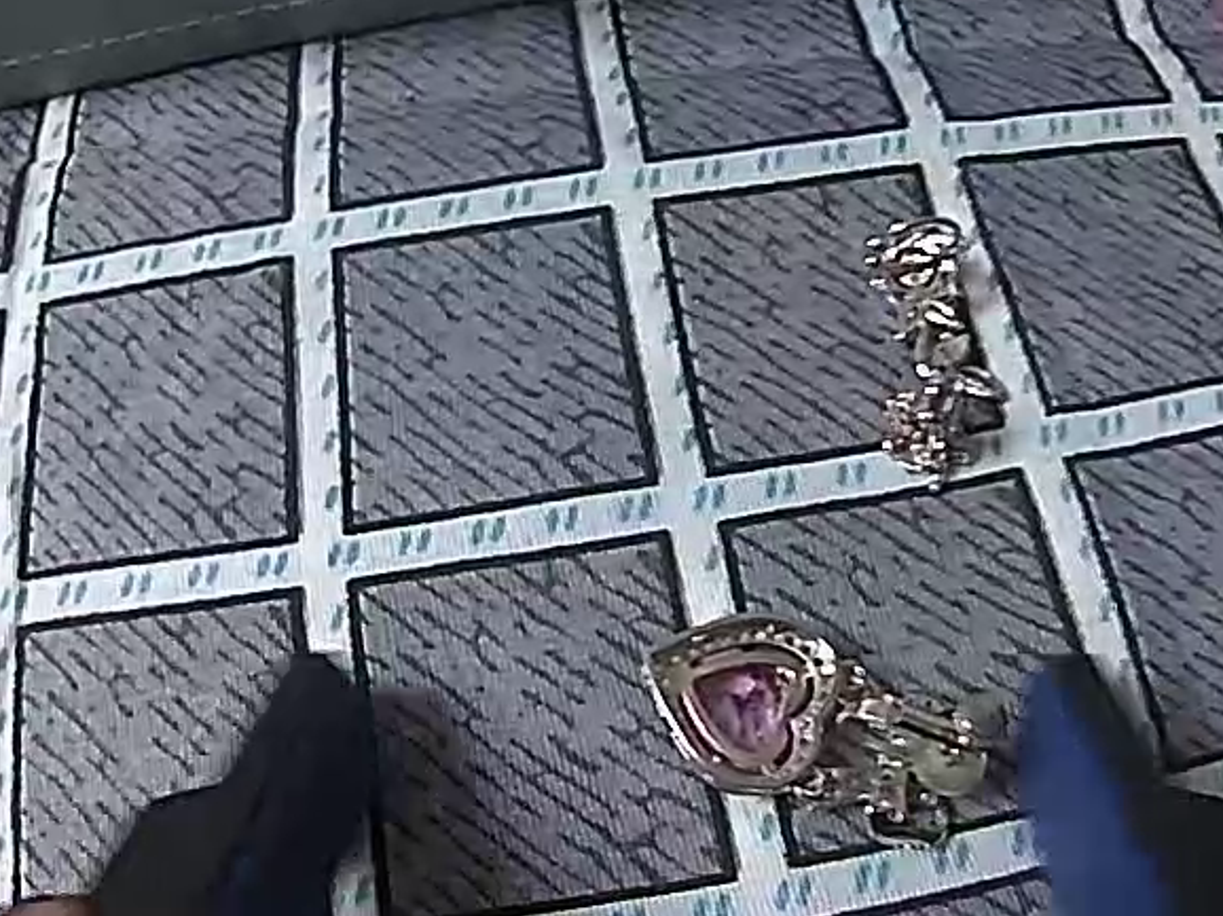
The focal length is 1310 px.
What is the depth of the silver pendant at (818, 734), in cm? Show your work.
Actual size ≈ 1.5 cm
Opposite edges: (800, 796), (843, 650)
Apparent size = √((843 - 800)² + (796 - 650)²) = 152 px
Depth = focal length × actual size / apparent size = 1310 × 1.5 / 152 = 12.9 cm
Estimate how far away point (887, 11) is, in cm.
18.1
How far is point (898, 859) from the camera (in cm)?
11.7
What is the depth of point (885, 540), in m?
0.14
